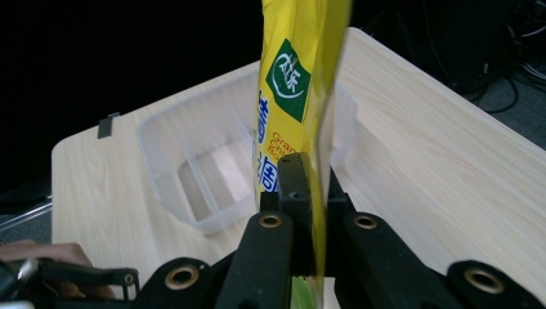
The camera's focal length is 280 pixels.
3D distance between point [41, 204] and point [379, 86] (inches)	54.5
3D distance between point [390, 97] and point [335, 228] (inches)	16.5
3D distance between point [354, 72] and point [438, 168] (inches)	8.6
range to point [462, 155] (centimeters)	36.3
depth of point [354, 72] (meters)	0.487
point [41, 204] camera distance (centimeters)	116.8
